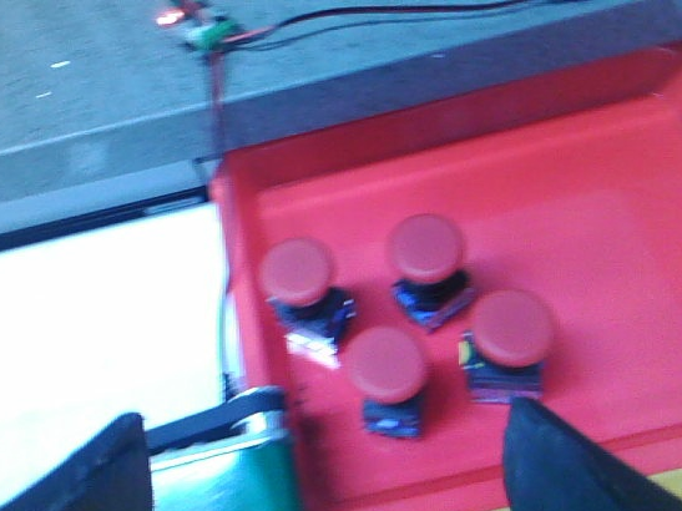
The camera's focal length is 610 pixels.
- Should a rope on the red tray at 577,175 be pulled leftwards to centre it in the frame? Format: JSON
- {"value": "yes"}
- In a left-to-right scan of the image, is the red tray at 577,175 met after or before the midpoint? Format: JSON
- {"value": "after"}
